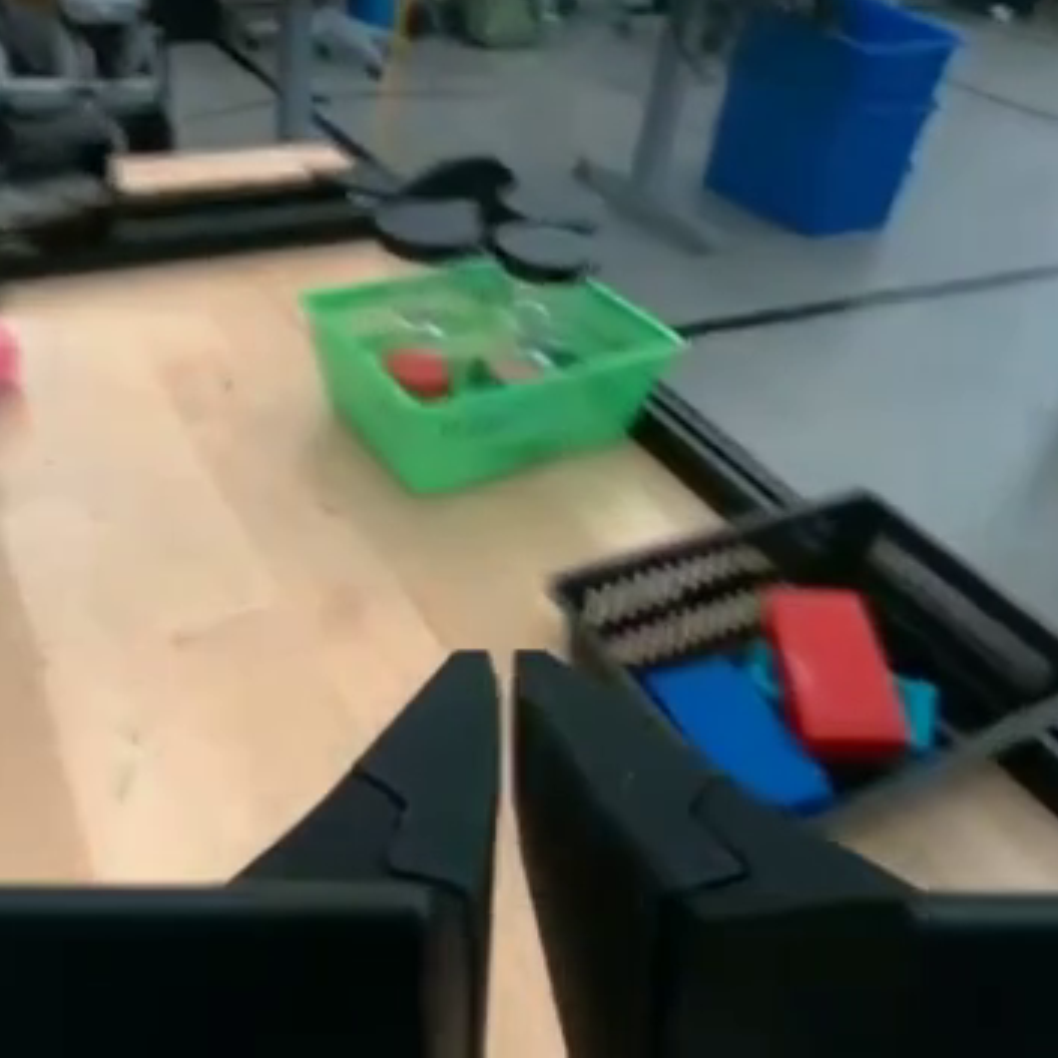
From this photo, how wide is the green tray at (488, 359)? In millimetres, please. roughly 98 millimetres
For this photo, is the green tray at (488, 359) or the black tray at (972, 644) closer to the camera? the black tray
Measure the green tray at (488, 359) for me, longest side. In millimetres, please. roughly 165 millimetres
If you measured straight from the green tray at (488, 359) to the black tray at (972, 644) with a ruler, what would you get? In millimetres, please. roughly 239 millimetres
